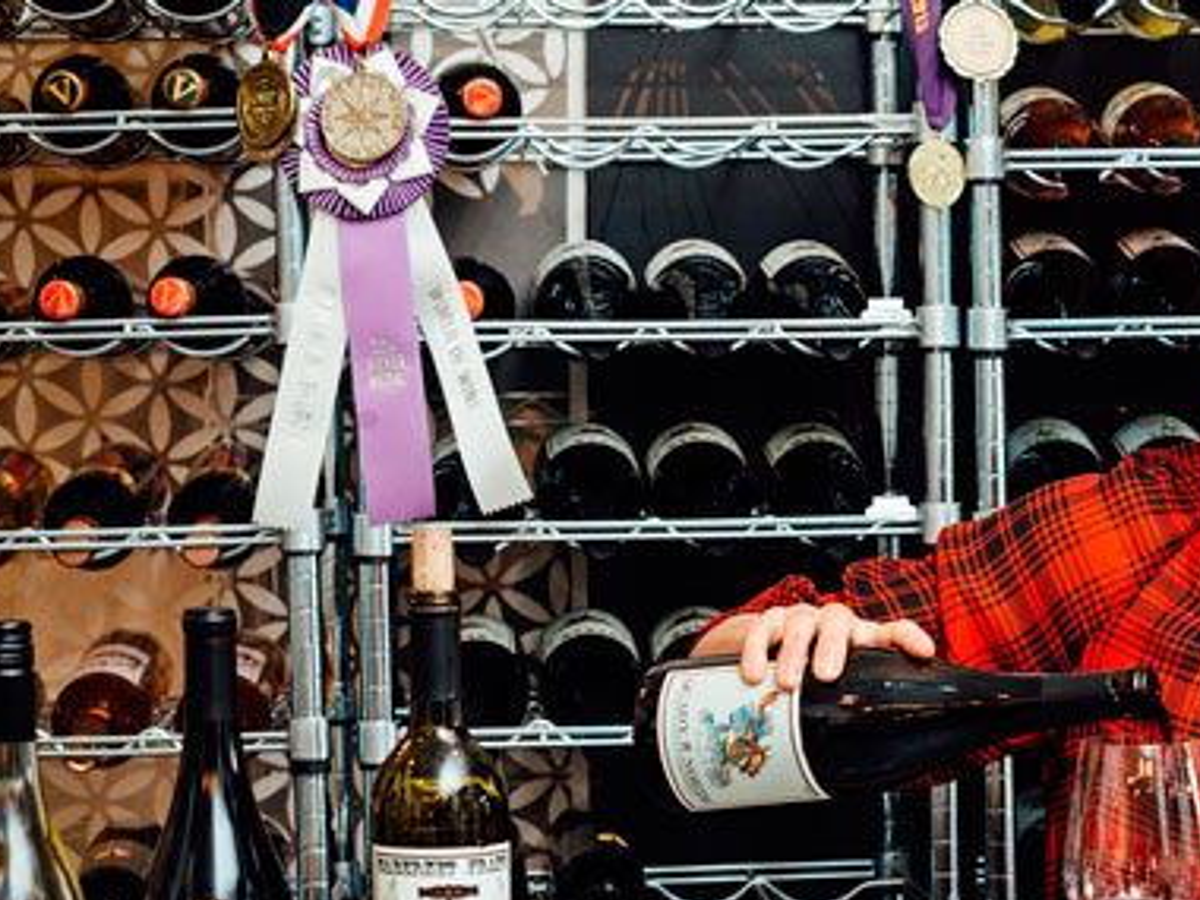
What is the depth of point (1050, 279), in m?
3.73
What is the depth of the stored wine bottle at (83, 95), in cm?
356.8
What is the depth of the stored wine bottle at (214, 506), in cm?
370.3
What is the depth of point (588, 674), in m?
3.69
